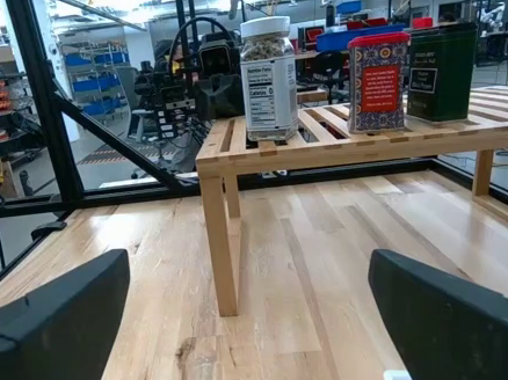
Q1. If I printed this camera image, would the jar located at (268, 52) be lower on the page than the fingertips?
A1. no

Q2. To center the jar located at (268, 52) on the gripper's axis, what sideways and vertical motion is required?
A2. 1.3 inches to the right; 2.6 inches up

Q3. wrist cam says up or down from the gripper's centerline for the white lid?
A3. up

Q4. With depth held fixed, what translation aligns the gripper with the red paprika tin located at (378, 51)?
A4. 4.9 inches to the right; 2.7 inches up

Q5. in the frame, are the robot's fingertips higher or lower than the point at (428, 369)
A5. higher

